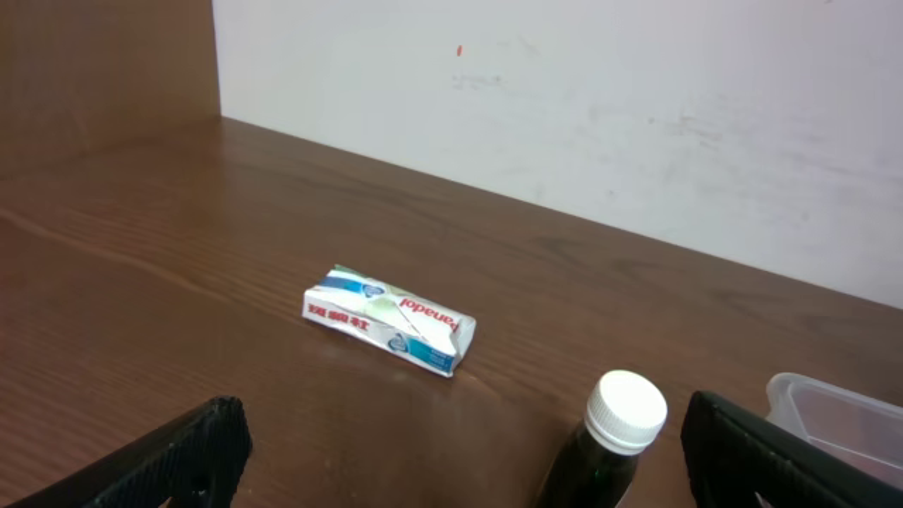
Is 60 millimetres more than the distance from the fingertips to the bottle? True or false? False.
How far laterally do the gripper fingers have to travel to be aligned with the white cap? 69 millimetres right.
How far in front of the end effector tip, along its axis, is the white cap? 67 millimetres.
